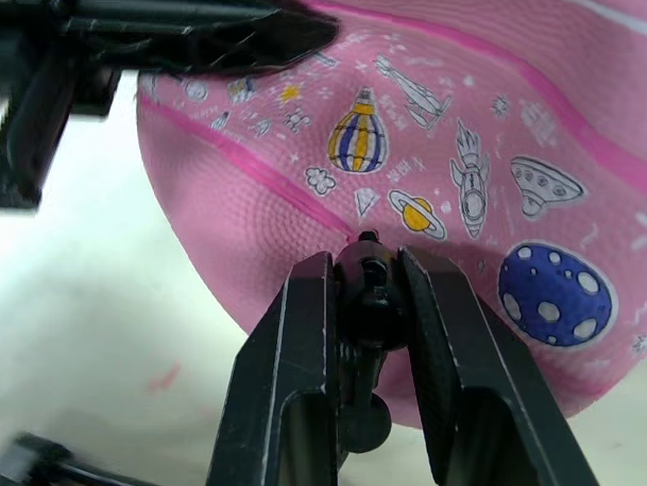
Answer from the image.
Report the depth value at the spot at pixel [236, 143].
123mm
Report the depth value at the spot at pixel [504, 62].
84mm
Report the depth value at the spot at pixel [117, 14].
98mm
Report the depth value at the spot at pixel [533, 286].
86mm
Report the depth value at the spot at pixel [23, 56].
94mm
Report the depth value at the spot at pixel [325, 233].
123mm
